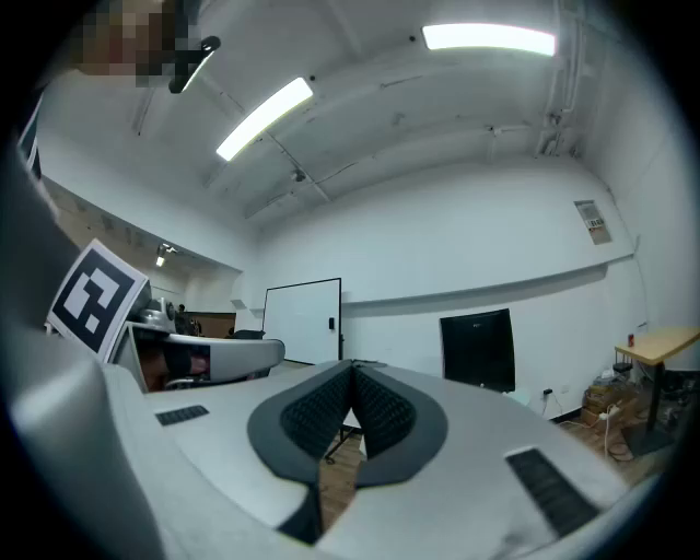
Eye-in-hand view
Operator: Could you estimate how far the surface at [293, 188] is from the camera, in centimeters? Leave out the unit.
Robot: 211.9
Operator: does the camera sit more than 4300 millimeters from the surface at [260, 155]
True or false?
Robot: False.
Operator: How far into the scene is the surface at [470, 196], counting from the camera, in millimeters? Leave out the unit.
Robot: 1432
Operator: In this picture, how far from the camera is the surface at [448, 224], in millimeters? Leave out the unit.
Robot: 1471
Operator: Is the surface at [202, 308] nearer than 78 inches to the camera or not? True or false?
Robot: False.
